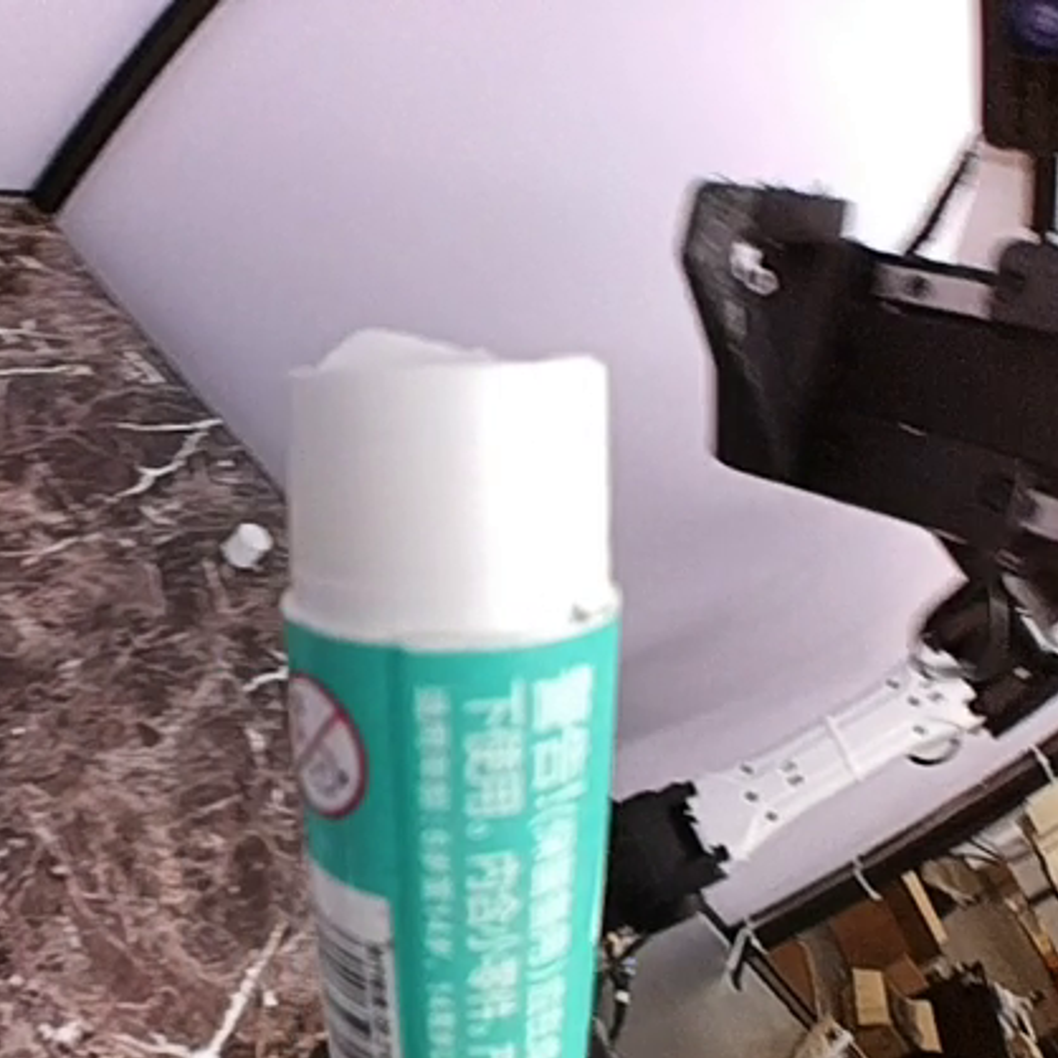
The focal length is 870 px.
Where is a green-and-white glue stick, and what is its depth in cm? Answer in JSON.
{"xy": [451, 601], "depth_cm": 5.1}
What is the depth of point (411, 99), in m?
0.628
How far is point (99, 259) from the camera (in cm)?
75.5
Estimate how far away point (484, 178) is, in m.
0.636
